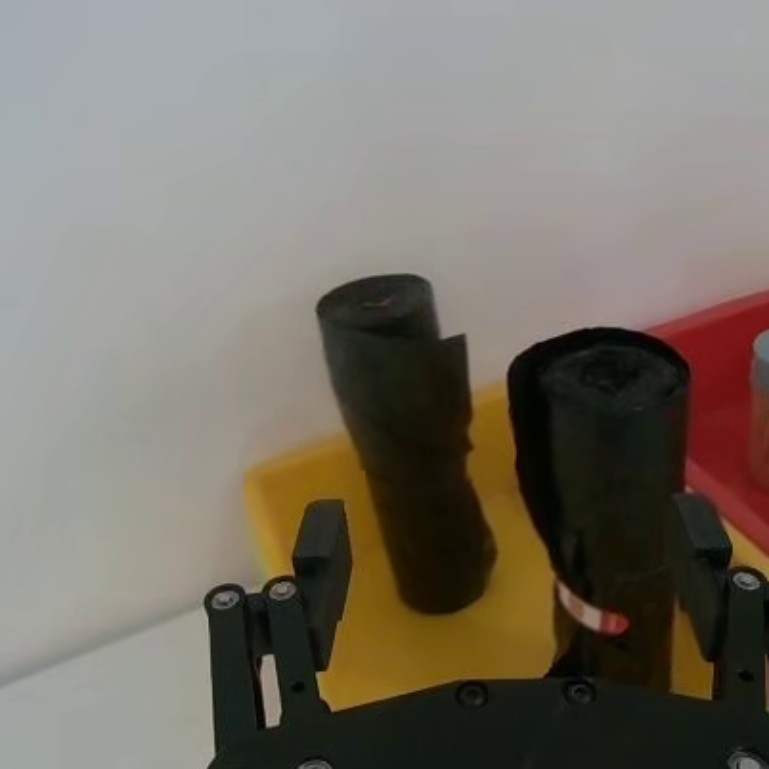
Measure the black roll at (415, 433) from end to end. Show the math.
Physical span ≈ 16.2 cm
Edge pixels: (376, 275), (459, 607)
Span in the image = √((459 − 376)² + (607 − 275)²) = 342 px
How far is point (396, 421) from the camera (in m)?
0.301
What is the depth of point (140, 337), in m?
0.313
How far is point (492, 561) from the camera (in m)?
0.377
